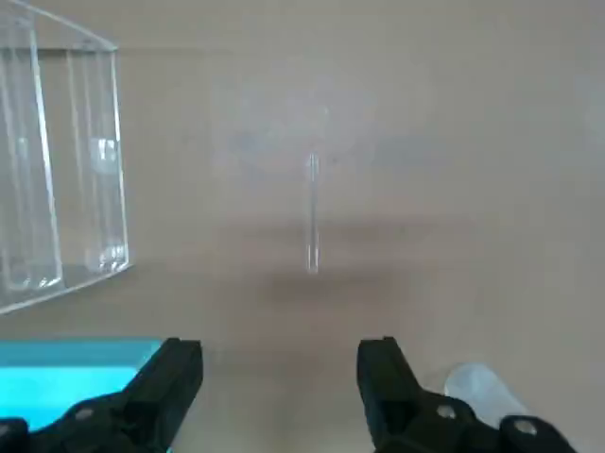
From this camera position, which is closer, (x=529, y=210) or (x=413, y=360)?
(x=529, y=210)

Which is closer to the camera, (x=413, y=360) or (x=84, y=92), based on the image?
(x=84, y=92)

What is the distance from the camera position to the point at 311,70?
1.678 feet

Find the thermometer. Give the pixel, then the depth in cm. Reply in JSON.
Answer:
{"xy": [314, 212], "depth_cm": 54.5}

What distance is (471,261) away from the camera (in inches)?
22.05

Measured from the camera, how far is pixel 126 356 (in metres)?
0.54

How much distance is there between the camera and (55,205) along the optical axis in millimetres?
542

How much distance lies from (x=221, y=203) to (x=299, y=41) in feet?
0.83

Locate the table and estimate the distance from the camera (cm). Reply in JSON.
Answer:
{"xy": [275, 311], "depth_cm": 57.2}

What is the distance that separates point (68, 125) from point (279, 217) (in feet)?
1.09

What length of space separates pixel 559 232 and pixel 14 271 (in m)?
0.84

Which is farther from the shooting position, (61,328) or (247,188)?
(61,328)

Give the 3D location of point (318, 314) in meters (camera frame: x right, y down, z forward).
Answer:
(0.020, 0.132, 0.573)

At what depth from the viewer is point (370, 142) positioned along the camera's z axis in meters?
0.53

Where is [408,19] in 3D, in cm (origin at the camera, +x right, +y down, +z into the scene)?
(14.3, -29.2, 50.1)

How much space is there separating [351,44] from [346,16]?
38mm

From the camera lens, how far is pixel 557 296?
1.874 ft

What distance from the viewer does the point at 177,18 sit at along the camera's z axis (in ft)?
1.64

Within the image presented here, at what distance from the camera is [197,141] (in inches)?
20.75
